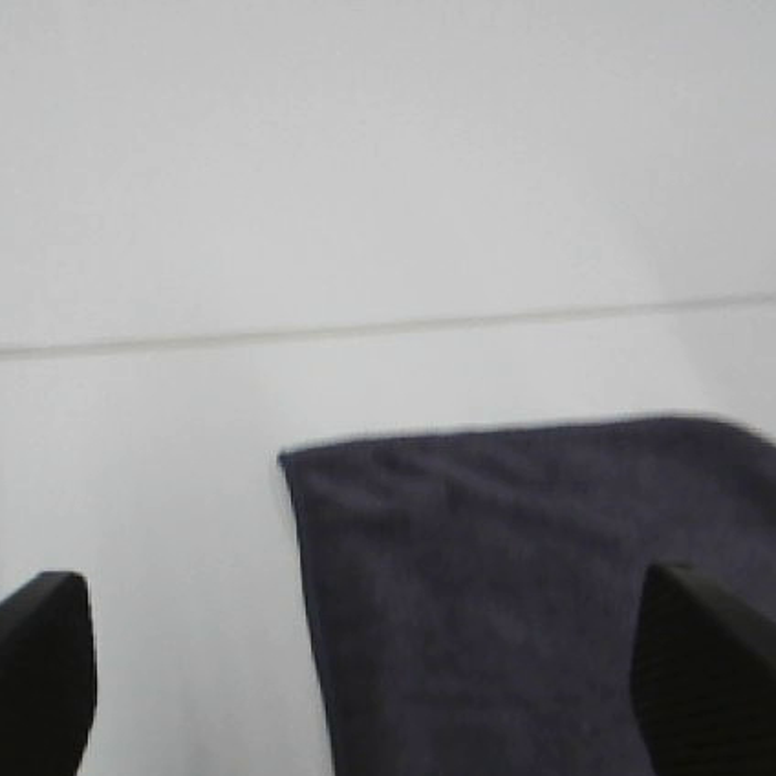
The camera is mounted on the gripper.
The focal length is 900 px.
In a straight line, how far is the dark charcoal-grey terry towel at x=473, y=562 from the fingertips?
[A] 42.3 centimeters
[B] 27.1 centimeters
[C] 11.2 centimeters
[D] 17.4 centimeters
Answer: B
